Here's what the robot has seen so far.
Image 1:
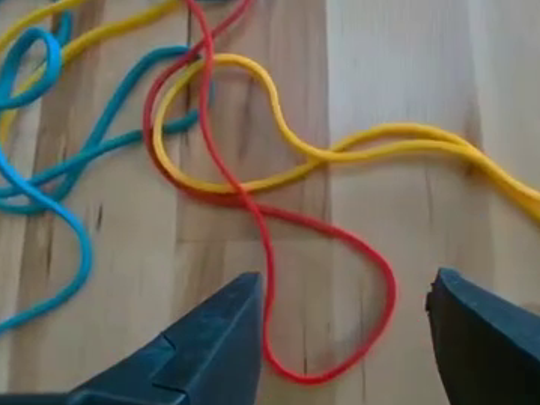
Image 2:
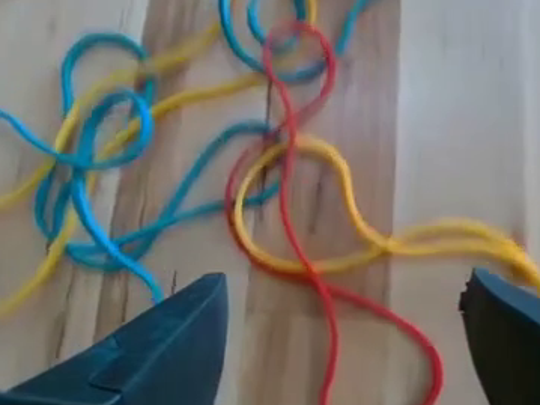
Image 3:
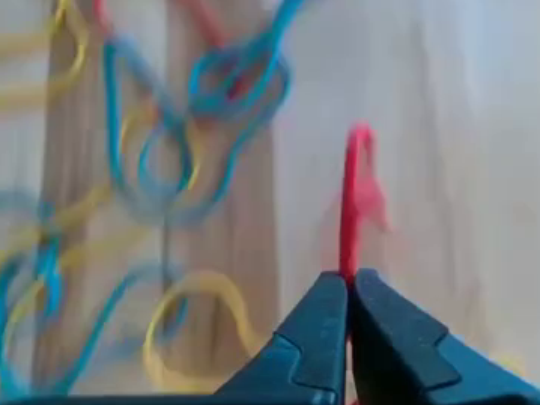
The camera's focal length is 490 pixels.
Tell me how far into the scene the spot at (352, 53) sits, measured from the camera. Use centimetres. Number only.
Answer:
21.3
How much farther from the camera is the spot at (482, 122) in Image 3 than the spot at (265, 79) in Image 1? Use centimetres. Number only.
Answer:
7.1
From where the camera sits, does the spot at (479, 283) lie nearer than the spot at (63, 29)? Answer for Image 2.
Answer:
Yes
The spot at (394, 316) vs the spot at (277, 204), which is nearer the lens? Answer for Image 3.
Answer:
spot at (394, 316)
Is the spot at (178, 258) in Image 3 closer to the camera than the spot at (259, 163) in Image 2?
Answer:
No
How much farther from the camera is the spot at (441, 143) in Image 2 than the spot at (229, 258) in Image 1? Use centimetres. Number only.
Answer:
2.2
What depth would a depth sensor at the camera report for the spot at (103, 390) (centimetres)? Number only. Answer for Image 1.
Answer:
5.7
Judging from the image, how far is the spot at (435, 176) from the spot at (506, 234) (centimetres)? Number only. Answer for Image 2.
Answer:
2.9
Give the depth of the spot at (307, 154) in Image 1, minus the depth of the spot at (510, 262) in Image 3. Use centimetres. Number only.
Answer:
-6.6
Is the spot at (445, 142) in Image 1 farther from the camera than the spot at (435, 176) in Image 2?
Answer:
No
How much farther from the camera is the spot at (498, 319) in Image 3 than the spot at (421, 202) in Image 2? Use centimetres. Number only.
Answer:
4.4
